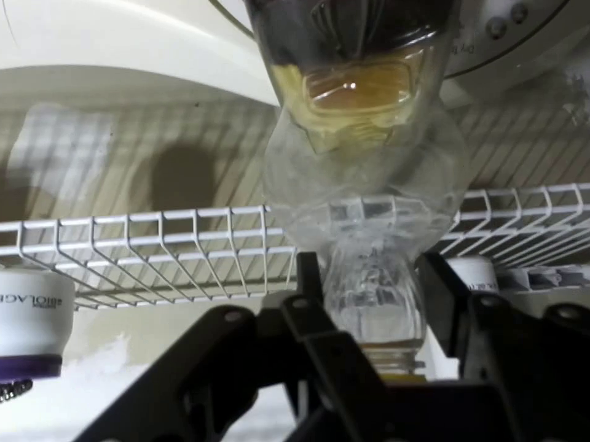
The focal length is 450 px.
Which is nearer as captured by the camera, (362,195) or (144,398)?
(144,398)

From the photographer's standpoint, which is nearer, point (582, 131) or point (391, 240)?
point (391, 240)

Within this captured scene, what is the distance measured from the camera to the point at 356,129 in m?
0.174

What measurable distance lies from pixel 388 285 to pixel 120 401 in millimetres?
99

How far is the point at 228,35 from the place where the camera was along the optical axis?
1.450ft

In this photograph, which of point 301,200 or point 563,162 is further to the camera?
point 563,162

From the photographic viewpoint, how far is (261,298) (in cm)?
63.9

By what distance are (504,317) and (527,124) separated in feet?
2.511

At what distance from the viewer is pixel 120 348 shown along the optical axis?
612 millimetres

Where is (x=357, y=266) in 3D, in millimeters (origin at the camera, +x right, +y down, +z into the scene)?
(23, 17, 164)

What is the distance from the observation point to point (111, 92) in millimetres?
780

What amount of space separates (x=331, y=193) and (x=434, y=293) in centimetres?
5.2

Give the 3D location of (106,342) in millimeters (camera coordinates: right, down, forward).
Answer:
(-259, 167, 614)

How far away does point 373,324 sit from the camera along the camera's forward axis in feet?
0.508

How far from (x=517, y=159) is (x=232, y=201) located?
47.8cm

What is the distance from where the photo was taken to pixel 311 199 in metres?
0.172

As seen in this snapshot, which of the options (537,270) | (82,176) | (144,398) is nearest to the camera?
(144,398)

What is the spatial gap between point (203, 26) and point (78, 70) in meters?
0.466

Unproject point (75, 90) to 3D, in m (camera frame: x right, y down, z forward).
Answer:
(-0.379, -0.226, 0.776)

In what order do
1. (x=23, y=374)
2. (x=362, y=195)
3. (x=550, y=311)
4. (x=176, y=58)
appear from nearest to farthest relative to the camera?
(x=550, y=311) → (x=362, y=195) → (x=23, y=374) → (x=176, y=58)

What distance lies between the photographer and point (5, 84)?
77.2 centimetres

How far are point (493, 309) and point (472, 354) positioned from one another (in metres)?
0.015

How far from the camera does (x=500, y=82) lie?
0.535m
